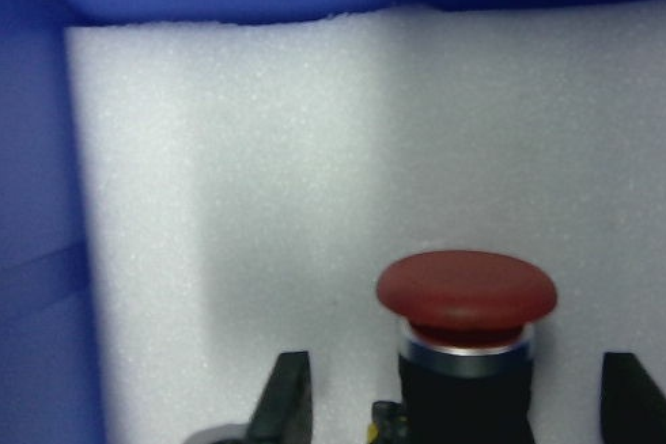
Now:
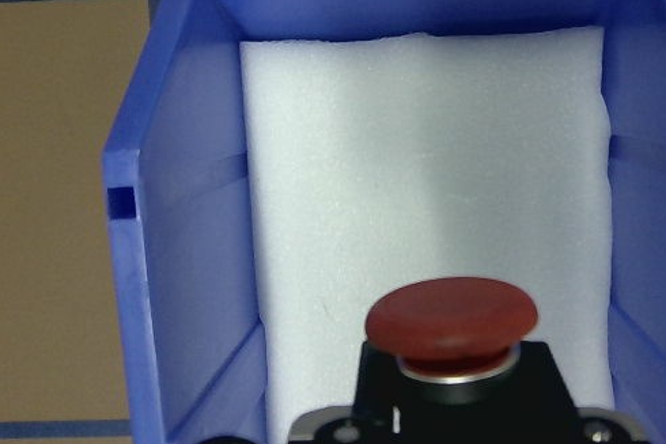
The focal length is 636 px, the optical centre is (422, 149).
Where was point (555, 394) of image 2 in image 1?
on the gripper
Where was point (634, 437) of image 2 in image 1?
on the gripper
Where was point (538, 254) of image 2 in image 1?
hidden
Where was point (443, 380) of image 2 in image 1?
moved
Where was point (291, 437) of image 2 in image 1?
on the gripper
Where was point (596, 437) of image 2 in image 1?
on the gripper
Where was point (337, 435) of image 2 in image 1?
on the gripper
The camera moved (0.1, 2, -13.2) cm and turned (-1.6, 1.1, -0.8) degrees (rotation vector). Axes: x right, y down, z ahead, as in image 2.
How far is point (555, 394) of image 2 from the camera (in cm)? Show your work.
Match in image 1: it moves with the camera, so can't triangulate
Depth ≈ 13.0 cm
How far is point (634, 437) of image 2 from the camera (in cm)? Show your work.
Match in image 1: it moves with the camera, so can't triangulate
Depth ≈ 11.4 cm
